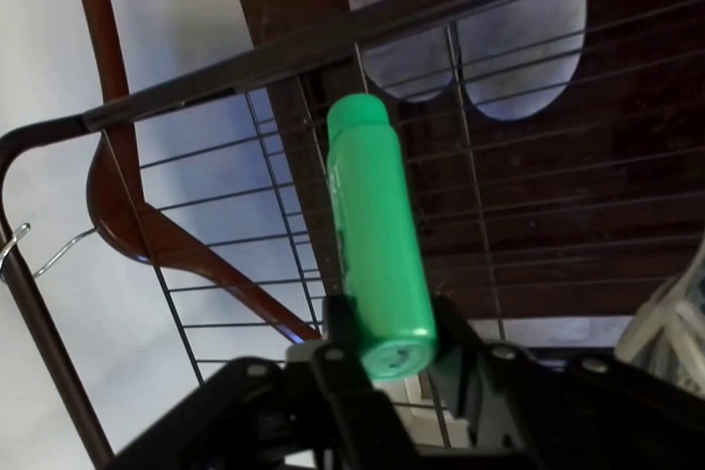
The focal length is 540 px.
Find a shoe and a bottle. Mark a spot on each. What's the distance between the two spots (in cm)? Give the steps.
Shoe: pixel (684, 330), depth ~ 18.0 cm
Bottle: pixel (381, 226), depth ~ 16.1 cm
Offset in the image plane ~ 11.0 cm
Depth offset = 18.0 - 16.1 = 1.9 cm
Distance = sqrt(offset in the image plane**2 + depth offset**2) = sqrt(11.0**2 + 1.9**2) = 11.2 cm
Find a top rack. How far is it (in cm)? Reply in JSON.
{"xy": [260, 68], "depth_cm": 28.4}
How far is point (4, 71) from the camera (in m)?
0.618
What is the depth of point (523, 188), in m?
0.558
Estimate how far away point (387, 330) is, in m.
0.143
